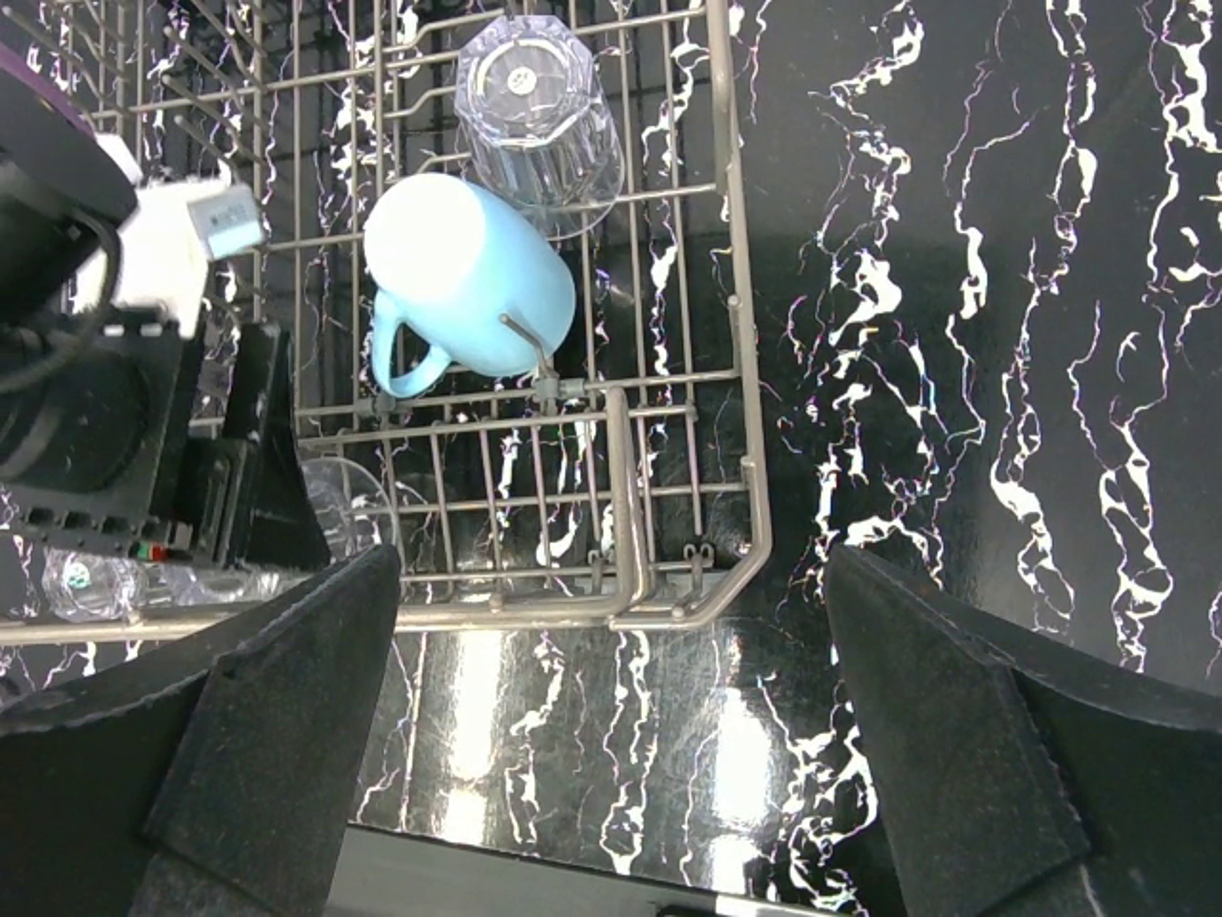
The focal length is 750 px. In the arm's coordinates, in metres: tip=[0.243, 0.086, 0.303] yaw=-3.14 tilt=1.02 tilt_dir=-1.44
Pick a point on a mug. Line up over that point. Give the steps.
Mug: at (455, 262)
Where the gripper would land: (717, 568)
Gap right in the picture ≈ -0.099 m
Gap up in the picture ≈ 0.131 m
Picture right, in the arm's axes = (cos(yaw), sin(yaw)) = (cos(-3.14), sin(-3.14)) = (-1.000, -0.002)
Picture up, in the arm's axes = (-sin(yaw), cos(yaw)) = (0.002, -1.000)
Move = gap right × picture right + gap up × picture up = -0.099 × (-1.000, -0.002) + 0.131 × (0.002, -1.000) = (0.099, -0.131) m
Target = tip + move = (0.243, 0.086) + (0.099, -0.131) = (0.342, -0.045) m
Distance to move = √(0.099² + (-0.131)²) = 0.164 m
Already lined up (within 0.02 m)? 0.164 ≥ 0.02, so no
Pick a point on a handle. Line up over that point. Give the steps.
Handle: at (405, 386)
Where the gripper would land: (717, 568)
Gap right in the picture ≈ -0.165 m
Gap up in the picture ≈ 0.100 m
Picture right, in the arm's axes = (cos(yaw), sin(yaw)) = (cos(-3.14), sin(-3.14)) = (-1.000, -0.002)
Picture up, in the arm's axes = (-sin(yaw), cos(yaw)) = (0.002, -1.000)
Move = gap right × picture right + gap up × picture up = -0.165 × (-1.000, -0.002) + 0.100 × (0.002, -1.000) = (0.165, -0.100) m
Target = tip + move = (0.243, 0.086) + (0.165, -0.100) = (0.408, -0.014) m
Distance to move = √(0.165² + (-0.100)²) = 0.193 m
Already lined up (within 0.02 m)? 0.193 ≥ 0.02, so no
